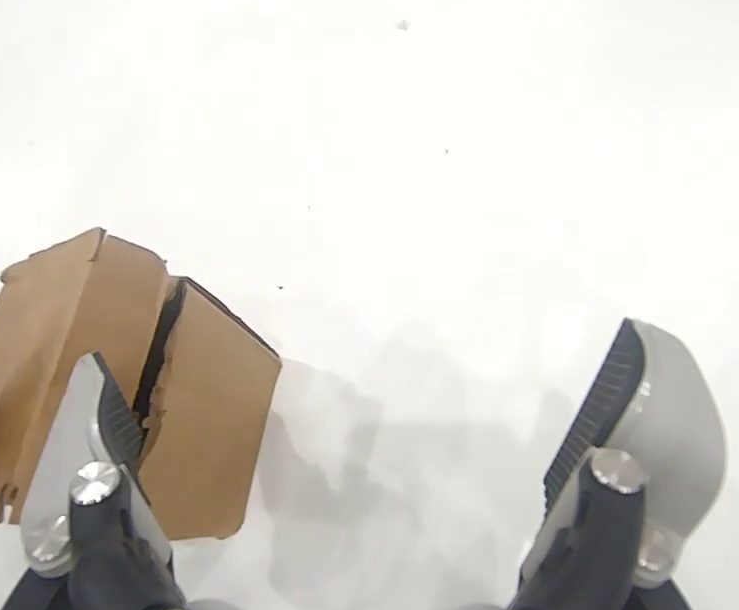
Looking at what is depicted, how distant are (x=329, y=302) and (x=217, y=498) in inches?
4.07

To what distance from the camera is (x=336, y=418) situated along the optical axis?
0.21 meters

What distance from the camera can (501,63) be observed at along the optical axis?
0.905 ft

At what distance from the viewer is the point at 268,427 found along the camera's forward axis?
0.702 ft

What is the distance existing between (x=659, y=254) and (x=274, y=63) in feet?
0.83

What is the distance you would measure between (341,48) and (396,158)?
4.02 inches

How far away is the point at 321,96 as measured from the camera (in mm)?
295

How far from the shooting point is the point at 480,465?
190 millimetres

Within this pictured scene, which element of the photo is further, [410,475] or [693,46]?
[693,46]

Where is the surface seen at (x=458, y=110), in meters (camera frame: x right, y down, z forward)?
(0.051, -0.106, 0.268)

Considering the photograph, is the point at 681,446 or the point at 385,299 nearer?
the point at 681,446

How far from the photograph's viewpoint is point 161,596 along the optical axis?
0.06 metres

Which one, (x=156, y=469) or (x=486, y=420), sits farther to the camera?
(x=486, y=420)

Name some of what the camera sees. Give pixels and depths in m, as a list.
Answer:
- carton [203, 412]: 0.150 m

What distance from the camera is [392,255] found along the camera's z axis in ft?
0.78

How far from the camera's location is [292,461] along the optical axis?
0.673ft

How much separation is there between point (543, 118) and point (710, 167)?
78 mm

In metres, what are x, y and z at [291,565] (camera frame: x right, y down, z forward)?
(-0.029, 0.106, 0.188)
